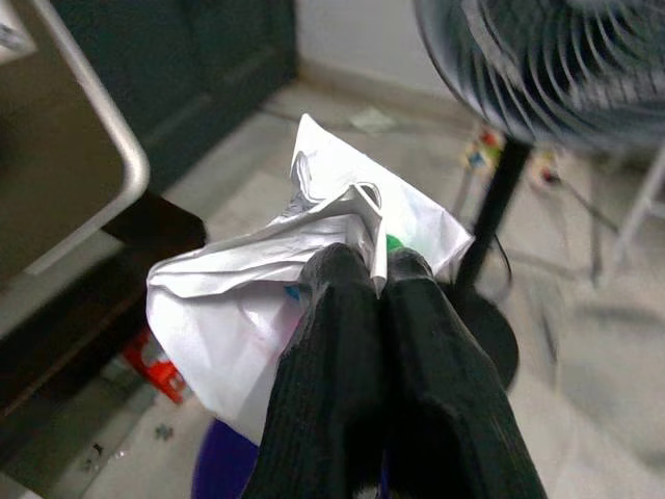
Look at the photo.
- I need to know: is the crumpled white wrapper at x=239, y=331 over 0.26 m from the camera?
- No.
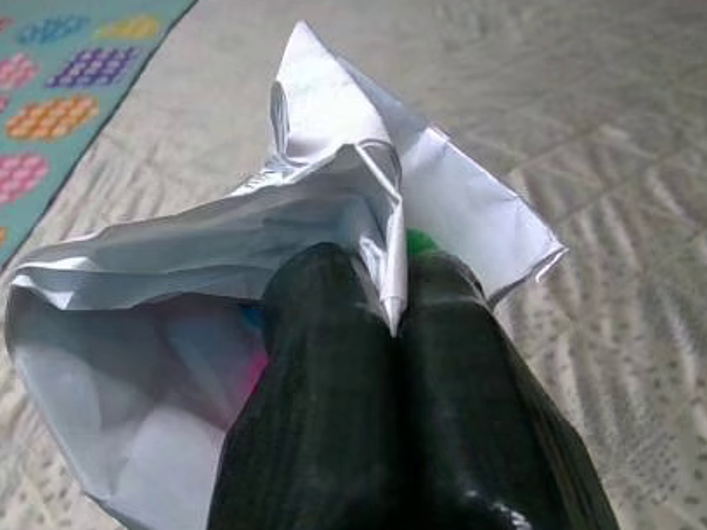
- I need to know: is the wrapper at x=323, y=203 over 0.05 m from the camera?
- Yes.
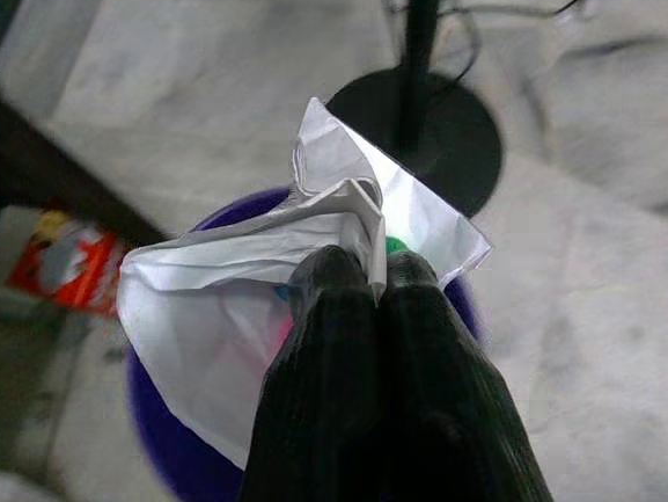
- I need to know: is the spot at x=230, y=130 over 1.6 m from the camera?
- No.
